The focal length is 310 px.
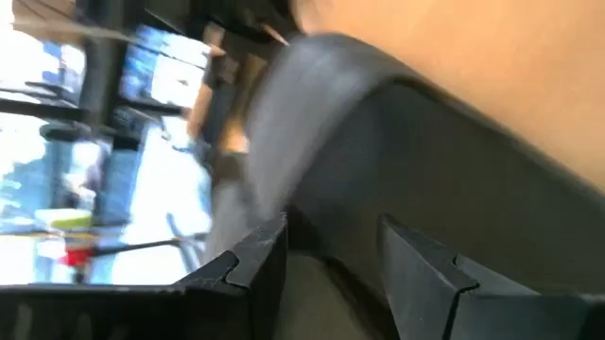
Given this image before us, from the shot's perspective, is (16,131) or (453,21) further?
(16,131)

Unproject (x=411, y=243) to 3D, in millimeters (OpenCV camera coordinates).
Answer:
(28, 18, 79)

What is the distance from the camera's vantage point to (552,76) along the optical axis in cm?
11.2

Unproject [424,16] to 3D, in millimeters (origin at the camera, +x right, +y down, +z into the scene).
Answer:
(59, -77, 149)

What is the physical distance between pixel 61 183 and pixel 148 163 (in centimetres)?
72.5

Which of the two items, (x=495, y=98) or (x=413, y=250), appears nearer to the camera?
(x=413, y=250)

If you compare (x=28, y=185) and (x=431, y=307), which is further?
(x=28, y=185)

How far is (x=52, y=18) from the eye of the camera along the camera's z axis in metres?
0.719

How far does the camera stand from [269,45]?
0.319 meters

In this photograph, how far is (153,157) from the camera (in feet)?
9.808

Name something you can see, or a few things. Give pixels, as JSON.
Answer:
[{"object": "matte black rubber", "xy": [379, 189]}]

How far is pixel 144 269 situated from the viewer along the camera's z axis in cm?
309.9

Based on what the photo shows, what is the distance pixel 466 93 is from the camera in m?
0.135

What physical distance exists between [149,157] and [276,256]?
10.706 feet

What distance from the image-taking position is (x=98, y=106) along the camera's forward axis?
0.786 meters

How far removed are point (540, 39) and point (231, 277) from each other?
136mm

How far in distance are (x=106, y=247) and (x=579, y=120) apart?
10.452 feet

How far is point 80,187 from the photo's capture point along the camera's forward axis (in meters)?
2.104
